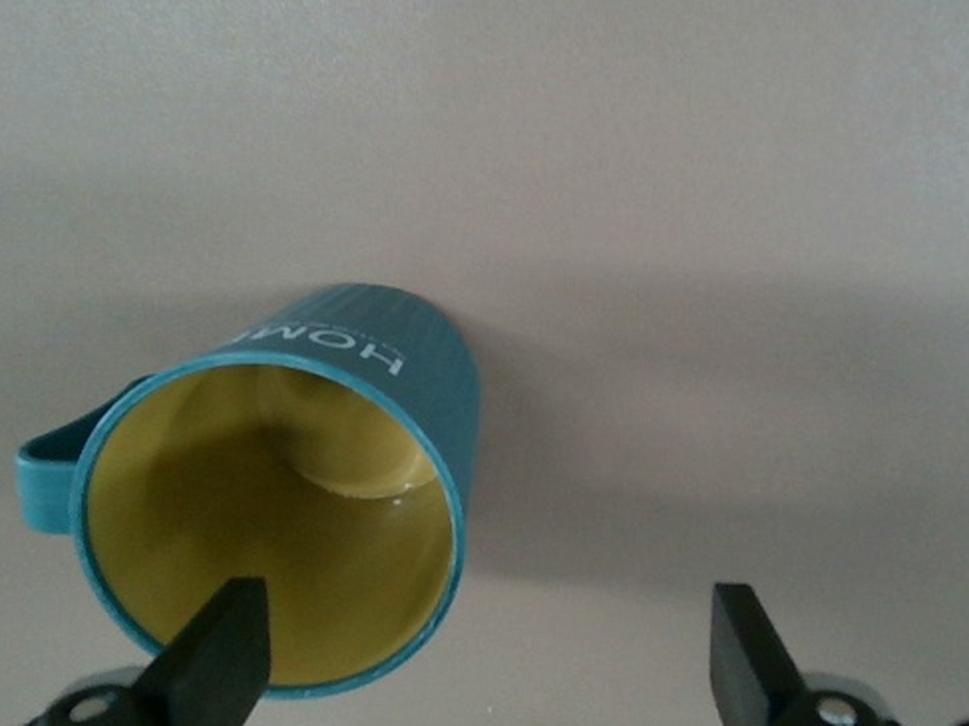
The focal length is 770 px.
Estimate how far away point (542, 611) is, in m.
0.272
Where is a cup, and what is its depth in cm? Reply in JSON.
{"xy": [297, 456], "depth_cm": 25.8}
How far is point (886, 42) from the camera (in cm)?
22.9
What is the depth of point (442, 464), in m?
0.160
